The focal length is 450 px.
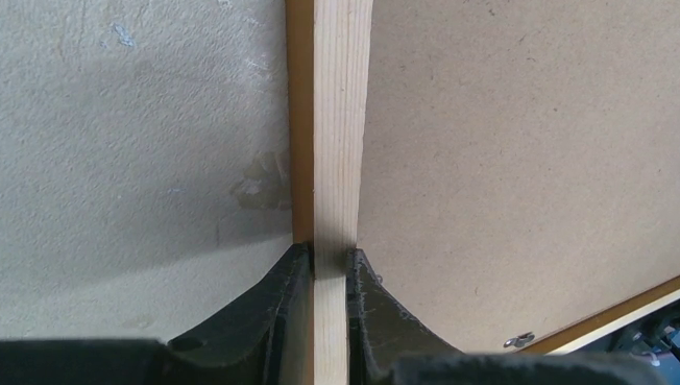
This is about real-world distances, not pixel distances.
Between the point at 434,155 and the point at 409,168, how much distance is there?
0.010 m

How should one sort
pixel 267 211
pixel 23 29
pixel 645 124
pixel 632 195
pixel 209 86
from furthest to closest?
pixel 632 195
pixel 645 124
pixel 267 211
pixel 209 86
pixel 23 29

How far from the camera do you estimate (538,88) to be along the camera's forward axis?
0.522 feet

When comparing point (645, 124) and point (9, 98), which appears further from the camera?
point (645, 124)

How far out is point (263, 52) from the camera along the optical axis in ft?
0.388

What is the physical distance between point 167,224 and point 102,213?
0.059 ft

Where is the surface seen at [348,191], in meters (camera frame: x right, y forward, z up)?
(0.003, 0.130, 0.000)

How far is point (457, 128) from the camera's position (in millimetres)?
152

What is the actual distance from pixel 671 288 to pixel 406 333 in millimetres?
374

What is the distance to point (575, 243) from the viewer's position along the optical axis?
23.5cm

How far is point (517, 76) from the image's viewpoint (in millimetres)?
151

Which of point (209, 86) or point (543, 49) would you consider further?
point (543, 49)

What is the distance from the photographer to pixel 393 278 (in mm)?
184

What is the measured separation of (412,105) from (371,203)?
37 mm

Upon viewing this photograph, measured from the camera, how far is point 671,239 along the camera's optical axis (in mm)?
298

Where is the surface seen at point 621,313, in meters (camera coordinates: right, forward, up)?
(0.210, 0.327, -0.090)

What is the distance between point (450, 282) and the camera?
20.3 cm

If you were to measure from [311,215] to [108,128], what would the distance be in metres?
0.058

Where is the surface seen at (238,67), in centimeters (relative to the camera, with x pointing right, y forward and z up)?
(-2.7, 11.8, 3.3)

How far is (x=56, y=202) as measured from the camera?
118 millimetres

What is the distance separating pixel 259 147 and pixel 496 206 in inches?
4.15

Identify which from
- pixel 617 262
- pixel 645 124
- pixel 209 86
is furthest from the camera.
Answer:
pixel 617 262
